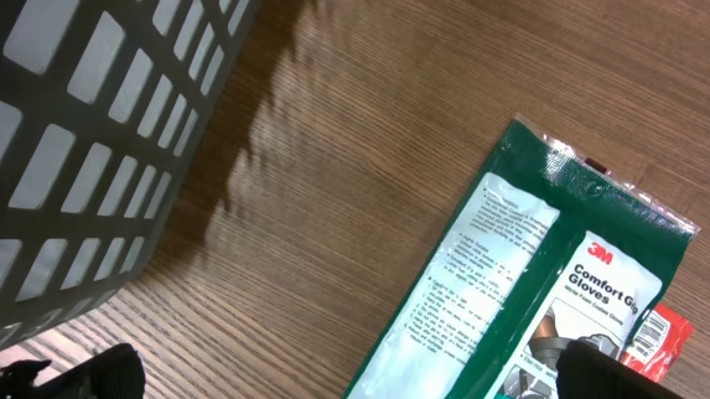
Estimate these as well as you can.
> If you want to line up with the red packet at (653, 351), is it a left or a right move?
For alignment with the red packet at (653, 351), the direction of travel is right.
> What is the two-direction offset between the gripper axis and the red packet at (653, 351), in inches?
The alignment correction needed for the red packet at (653, 351) in gripper coordinates is 7.4 in to the right and 4.3 in down.
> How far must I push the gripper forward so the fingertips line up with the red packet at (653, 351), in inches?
Projected onto the approach axis, the distance from the fingertips to the red packet at (653, 351) comes to 4.7 in.
